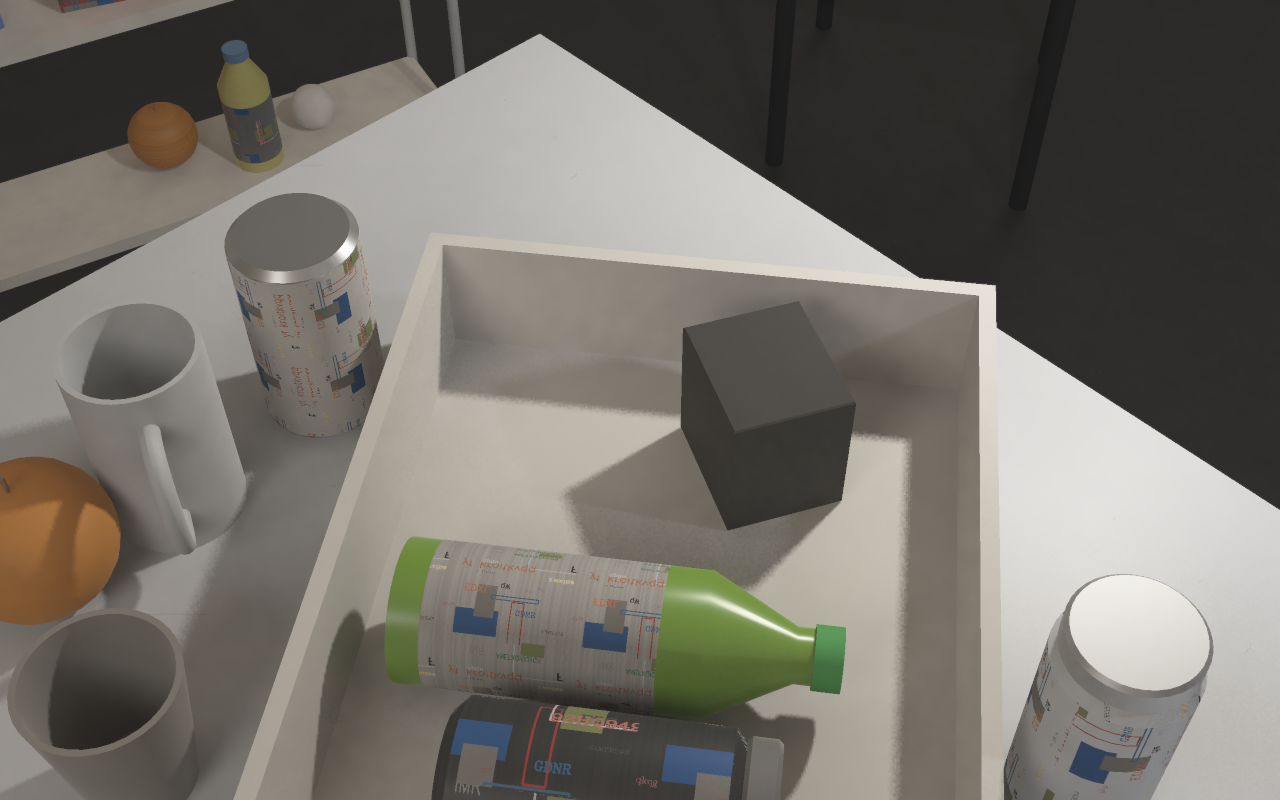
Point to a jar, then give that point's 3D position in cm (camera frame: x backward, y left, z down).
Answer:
[1110,693], at (-58.2, -17.7, 11.1)

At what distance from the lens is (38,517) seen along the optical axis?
0.708m

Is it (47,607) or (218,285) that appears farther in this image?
(218,285)

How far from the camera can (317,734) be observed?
68.4 cm

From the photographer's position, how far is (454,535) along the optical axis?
2.572ft

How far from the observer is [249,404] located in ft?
2.783

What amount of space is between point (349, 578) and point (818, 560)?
23.2cm

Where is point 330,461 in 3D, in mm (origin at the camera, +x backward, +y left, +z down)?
(-821, 164, 33)

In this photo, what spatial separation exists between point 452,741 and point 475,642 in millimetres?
61

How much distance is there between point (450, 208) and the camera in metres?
0.957

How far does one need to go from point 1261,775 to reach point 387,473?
1.410ft

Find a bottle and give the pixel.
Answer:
(593, 632)

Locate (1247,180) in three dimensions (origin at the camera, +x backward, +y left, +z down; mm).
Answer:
(-2388, -939, -339)

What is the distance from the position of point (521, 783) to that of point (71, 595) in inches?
9.87

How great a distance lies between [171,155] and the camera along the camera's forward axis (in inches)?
74.81

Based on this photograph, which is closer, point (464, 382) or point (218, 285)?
point (464, 382)

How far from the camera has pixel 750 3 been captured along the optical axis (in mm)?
2714

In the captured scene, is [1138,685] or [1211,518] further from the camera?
[1211,518]

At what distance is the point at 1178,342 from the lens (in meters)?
2.156
